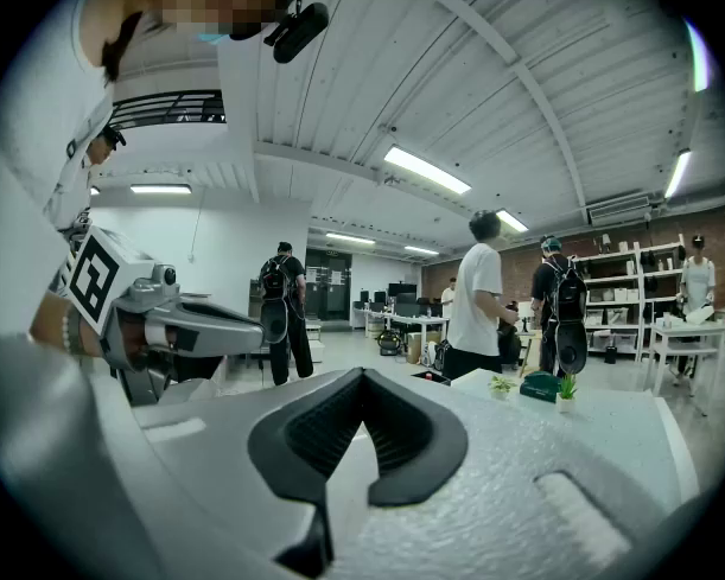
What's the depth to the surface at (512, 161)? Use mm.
1570mm
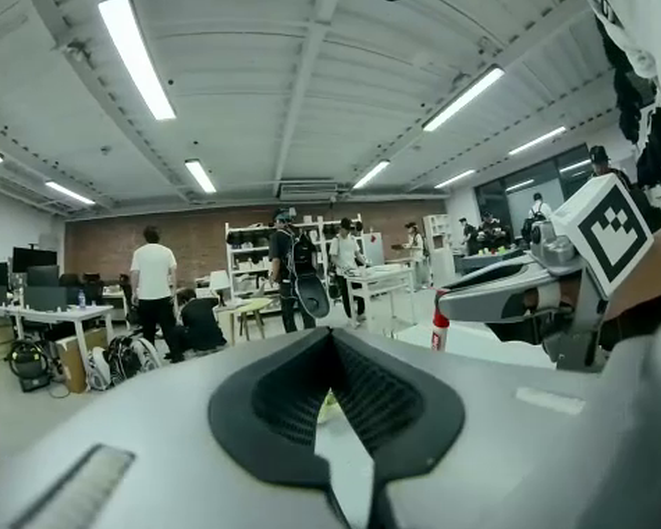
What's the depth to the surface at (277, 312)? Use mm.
4113mm
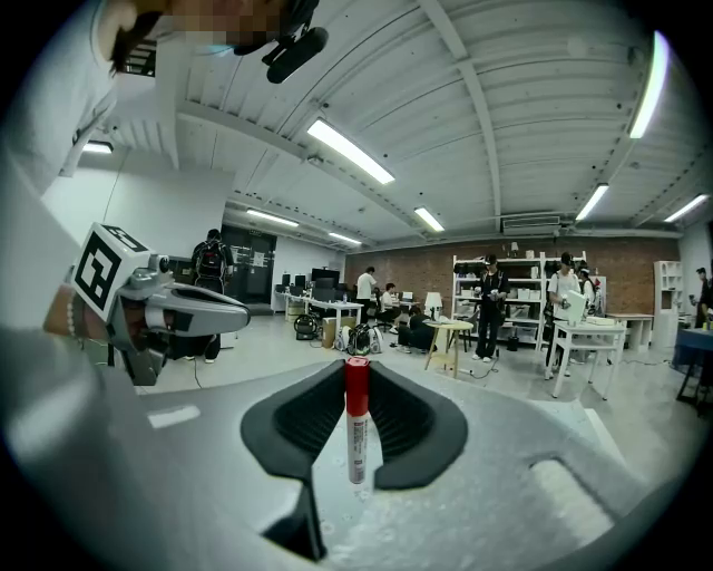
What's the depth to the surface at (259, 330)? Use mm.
3170mm
